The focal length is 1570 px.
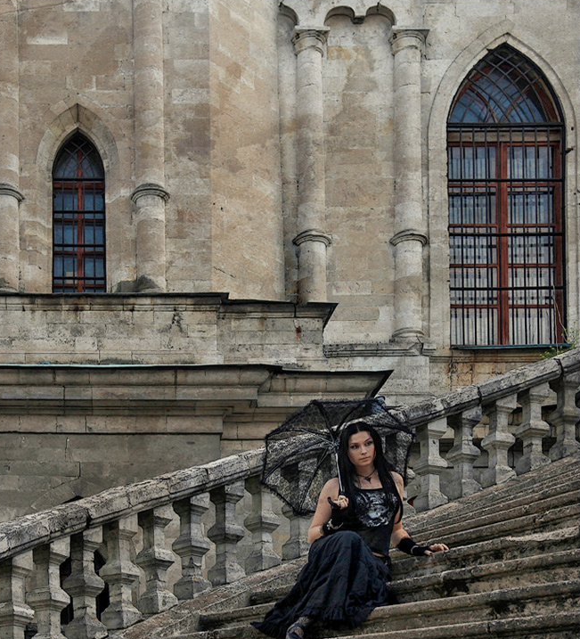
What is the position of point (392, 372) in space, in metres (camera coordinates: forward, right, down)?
(11.13, 0.73, 0.37)

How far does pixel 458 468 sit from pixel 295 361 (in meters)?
3.07

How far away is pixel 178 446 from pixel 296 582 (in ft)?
10.9

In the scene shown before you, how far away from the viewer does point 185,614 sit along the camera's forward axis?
739cm

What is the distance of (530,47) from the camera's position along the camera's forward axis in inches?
415

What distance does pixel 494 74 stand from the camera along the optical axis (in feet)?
41.3

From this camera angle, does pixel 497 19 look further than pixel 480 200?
No

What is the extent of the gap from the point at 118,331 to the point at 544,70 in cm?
378

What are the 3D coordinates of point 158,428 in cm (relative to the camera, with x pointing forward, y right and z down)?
(1041, -88, 72)

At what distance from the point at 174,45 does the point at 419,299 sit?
8.87 ft

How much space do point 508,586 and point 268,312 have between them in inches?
191

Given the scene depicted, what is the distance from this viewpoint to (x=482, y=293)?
12059 millimetres

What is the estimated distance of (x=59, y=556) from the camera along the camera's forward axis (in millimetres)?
7229

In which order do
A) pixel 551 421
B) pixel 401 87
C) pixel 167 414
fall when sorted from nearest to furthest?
pixel 551 421 → pixel 167 414 → pixel 401 87

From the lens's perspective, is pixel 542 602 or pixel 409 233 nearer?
pixel 542 602

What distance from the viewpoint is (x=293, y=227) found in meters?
12.2

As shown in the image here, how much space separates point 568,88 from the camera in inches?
467

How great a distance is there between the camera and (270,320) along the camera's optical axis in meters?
11.2

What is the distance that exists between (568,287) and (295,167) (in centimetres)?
230

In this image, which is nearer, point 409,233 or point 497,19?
point 497,19

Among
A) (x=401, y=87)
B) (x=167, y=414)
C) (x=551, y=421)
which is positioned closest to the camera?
(x=551, y=421)

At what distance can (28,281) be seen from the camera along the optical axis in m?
11.5

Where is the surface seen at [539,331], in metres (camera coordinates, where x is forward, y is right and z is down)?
(11.74, 1.87, 0.09)
